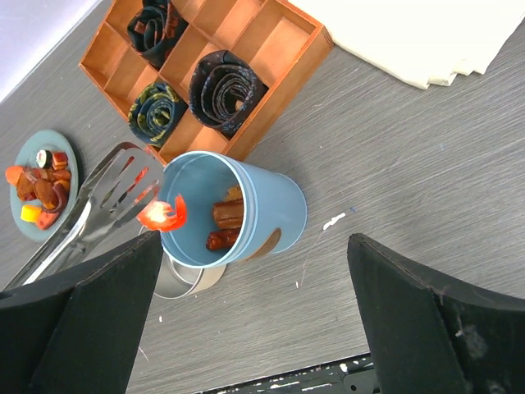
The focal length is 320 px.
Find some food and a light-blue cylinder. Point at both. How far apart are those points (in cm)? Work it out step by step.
Food: pixel (29, 213), depth ≈ 61.1 cm
Light-blue cylinder: pixel (201, 176), depth ≈ 33.6 cm
Offset across the image ≈ 38.1 cm
Depth offset = 61.1 − 33.6 = 27.5 cm
Distance = √(offset across the image² + depth offset²) = √(38.1² + 27.5²) = 47.0 cm
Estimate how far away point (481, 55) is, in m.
0.312
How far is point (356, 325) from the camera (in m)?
0.366
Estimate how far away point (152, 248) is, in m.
0.139
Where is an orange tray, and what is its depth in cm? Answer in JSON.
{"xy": [277, 38], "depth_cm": 42.6}
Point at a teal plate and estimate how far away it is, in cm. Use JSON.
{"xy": [47, 139], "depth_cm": 62.5}
